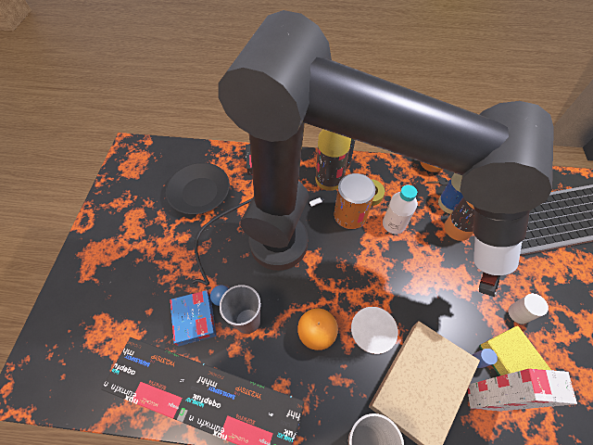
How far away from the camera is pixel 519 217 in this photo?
45.5cm

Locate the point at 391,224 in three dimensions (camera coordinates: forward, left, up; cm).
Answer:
(75.2, -20.1, -0.5)

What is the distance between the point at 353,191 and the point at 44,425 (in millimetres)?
679

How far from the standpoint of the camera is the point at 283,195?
0.54m

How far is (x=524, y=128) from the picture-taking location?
40.5 centimetres

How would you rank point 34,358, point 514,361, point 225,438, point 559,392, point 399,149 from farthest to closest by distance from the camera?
point 34,358 → point 514,361 → point 559,392 → point 399,149 → point 225,438

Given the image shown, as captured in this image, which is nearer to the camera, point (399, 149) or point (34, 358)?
point (399, 149)

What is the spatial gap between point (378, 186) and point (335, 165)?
12.7 centimetres

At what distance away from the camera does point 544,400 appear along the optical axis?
17.18 inches

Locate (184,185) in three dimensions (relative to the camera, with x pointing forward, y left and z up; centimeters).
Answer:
(84.0, 26.4, 8.7)

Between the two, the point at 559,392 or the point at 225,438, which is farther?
the point at 559,392

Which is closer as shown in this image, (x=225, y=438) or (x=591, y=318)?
(x=225, y=438)

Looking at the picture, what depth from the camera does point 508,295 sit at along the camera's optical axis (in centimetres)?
70.5

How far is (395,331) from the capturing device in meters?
0.67

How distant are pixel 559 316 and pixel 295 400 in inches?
23.94

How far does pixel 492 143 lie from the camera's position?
399mm

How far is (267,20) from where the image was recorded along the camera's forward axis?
1.252 ft

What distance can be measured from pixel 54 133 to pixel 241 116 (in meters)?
2.08

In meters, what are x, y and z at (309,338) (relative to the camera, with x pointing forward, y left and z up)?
(0.611, -0.022, -0.200)

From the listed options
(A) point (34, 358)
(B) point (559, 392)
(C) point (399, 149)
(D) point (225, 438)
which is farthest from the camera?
(A) point (34, 358)

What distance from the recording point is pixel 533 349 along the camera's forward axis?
616mm

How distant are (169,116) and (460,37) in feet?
6.50

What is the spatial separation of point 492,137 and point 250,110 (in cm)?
27.1
